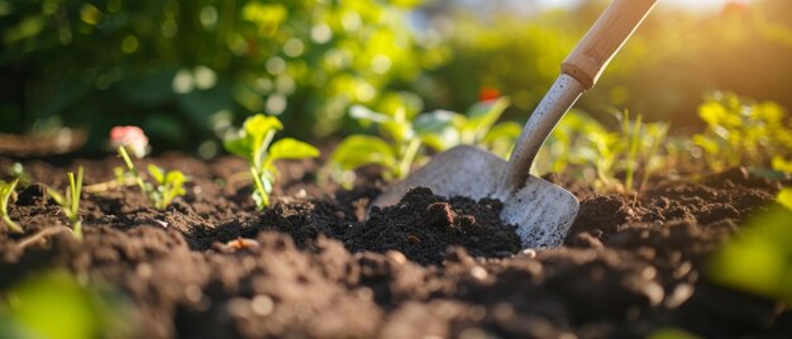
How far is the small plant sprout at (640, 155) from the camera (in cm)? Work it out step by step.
Edge pixels: (638, 114), (638, 191)
Real size ≈ 6.4 cm
Size in the image = 191 - 114 = 77 px
Focal length ≈ 1070 px
Depth = focal length * real size / size in the image = 1070 * 6.4 / 77 = 88.9 cm
